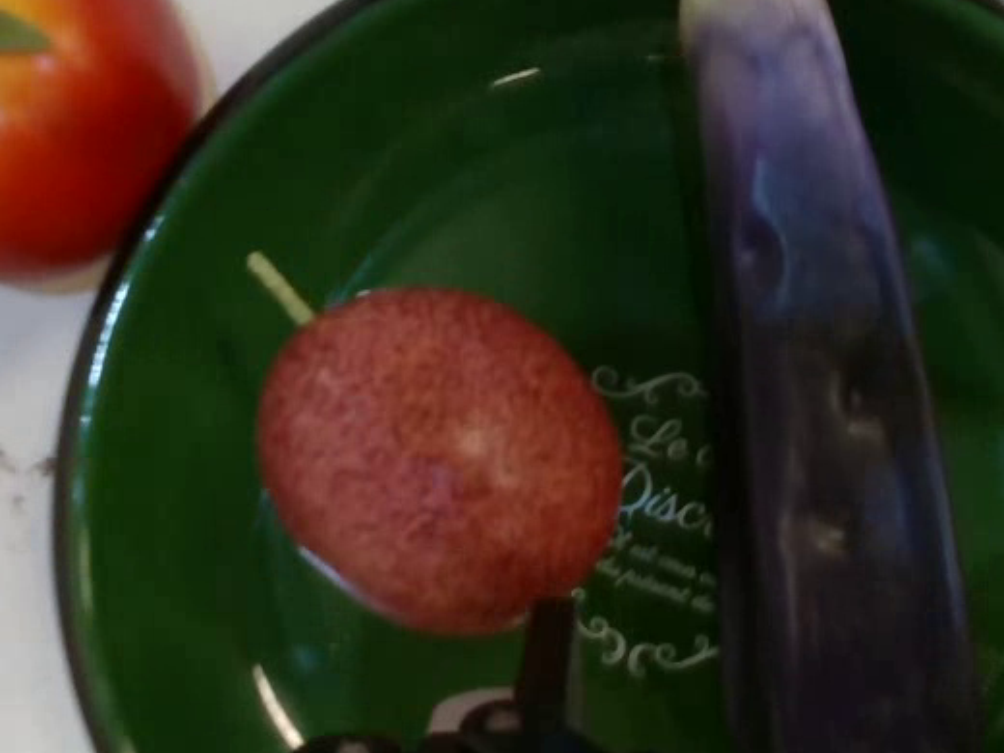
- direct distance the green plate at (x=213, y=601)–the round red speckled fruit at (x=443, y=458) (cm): 8
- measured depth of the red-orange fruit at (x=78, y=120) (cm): 21
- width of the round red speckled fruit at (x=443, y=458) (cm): 7
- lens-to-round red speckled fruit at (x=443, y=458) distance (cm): 19
